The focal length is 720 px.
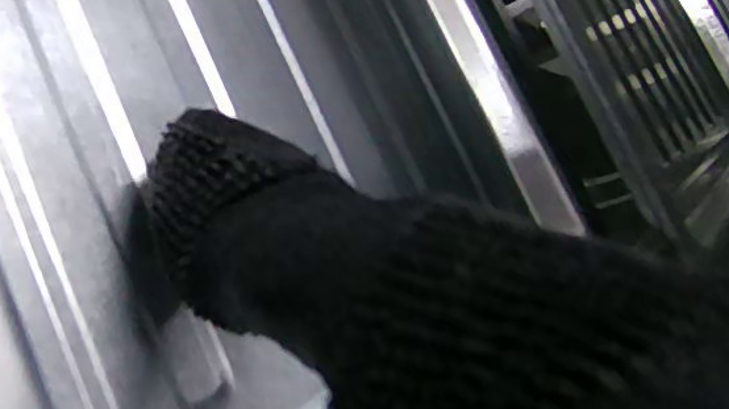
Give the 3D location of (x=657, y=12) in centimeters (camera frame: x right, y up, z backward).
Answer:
(9.0, 6.1, -24.8)

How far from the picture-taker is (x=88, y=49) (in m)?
0.107

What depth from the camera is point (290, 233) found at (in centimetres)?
7.8

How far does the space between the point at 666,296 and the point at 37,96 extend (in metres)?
0.079

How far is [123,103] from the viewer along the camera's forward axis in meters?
0.110

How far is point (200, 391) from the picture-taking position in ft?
0.339

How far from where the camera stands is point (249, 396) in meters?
0.110

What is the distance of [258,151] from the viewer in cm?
8.8

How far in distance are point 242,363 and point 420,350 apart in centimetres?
5.2

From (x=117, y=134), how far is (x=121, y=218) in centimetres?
1.4

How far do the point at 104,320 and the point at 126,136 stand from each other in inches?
1.20

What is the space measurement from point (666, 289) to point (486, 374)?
15 mm

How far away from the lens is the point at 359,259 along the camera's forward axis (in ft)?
0.234

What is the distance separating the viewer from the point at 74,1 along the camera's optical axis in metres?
0.108

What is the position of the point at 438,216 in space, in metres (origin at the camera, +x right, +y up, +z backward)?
(0.006, -0.001, -0.071)

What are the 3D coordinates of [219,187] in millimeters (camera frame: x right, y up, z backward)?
(-18, 2, -87)

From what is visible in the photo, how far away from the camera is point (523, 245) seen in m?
0.066
